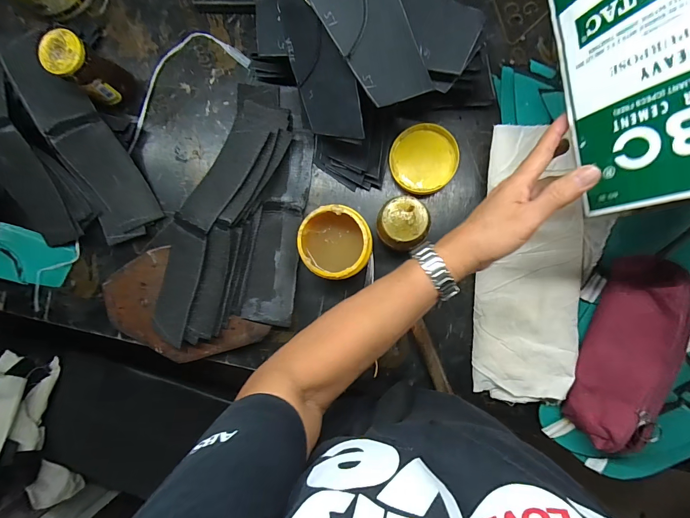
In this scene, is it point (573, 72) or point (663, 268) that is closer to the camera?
point (573, 72)

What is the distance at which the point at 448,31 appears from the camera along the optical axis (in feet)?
1.257

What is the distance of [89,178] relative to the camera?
49.9 centimetres

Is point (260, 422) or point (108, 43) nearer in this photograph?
point (260, 422)

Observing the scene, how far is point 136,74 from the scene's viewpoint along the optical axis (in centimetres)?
52.8

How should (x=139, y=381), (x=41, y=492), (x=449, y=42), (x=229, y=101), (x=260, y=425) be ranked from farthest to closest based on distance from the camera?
(x=139, y=381), (x=41, y=492), (x=229, y=101), (x=449, y=42), (x=260, y=425)

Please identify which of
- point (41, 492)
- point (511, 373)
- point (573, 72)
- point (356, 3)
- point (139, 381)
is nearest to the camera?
point (573, 72)

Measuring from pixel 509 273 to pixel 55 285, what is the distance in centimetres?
68.1

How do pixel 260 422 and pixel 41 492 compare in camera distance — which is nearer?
pixel 260 422

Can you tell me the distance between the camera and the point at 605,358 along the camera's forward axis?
40.2 cm

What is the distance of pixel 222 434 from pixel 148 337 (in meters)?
0.338

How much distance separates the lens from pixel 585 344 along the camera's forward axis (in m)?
0.422

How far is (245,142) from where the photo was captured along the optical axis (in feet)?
1.558

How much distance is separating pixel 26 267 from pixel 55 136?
0.222m

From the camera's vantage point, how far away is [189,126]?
524 mm

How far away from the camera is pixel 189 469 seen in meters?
0.222

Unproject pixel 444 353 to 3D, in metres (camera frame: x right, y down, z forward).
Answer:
(0.142, 0.135, 0.489)

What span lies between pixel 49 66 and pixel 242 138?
0.788 ft

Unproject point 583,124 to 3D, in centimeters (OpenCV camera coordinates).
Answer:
(20.2, -11.4, 29.0)

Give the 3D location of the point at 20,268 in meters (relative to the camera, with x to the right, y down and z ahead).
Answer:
(-0.505, 0.015, 0.533)

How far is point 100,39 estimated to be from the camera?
1.731 ft

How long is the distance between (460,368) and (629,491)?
1209 mm

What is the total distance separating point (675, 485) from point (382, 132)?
155.9 centimetres
